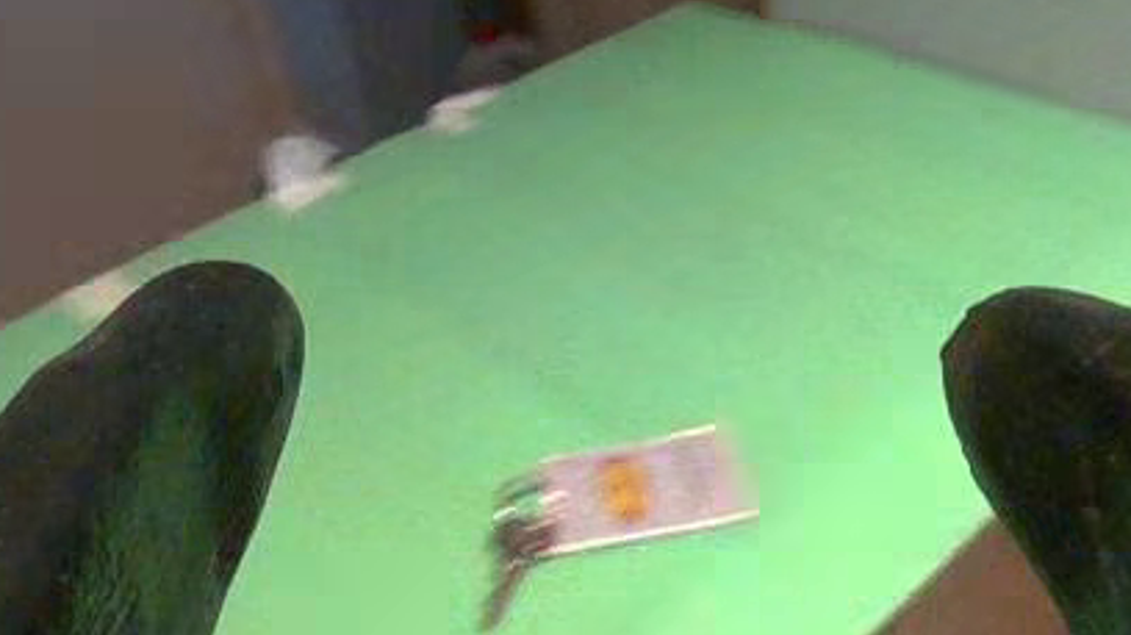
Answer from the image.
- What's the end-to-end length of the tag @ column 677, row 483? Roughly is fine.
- 8 cm
